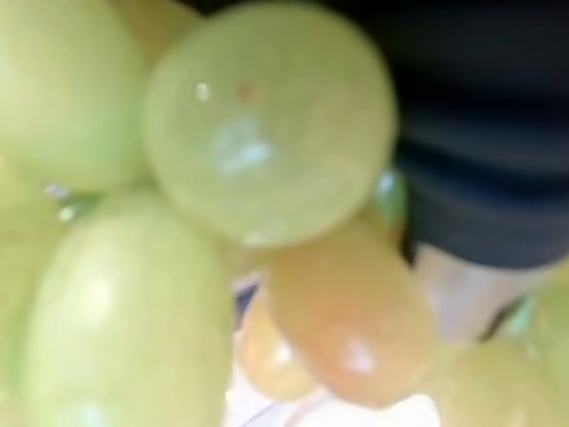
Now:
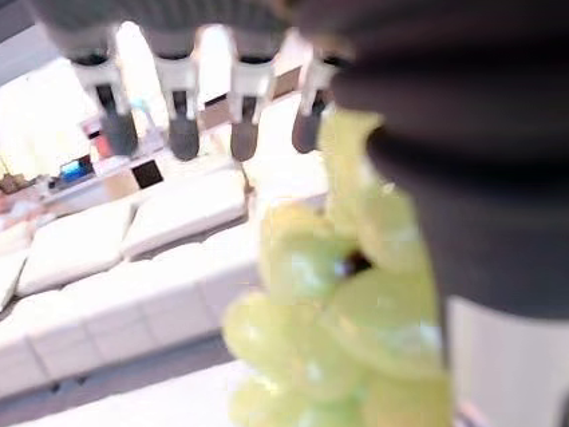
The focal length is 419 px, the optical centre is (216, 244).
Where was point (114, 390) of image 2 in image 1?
hidden
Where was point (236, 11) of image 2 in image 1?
moved
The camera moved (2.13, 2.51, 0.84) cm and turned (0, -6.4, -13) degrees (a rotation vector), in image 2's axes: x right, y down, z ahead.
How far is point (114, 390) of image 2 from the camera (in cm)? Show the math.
In image 1: hidden, so can't triangulate
Depth by eye ≈ 181.2 cm
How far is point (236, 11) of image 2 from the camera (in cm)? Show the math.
In image 1: it moved, so can't triangulate
Depth by eye ≈ 7.7 cm
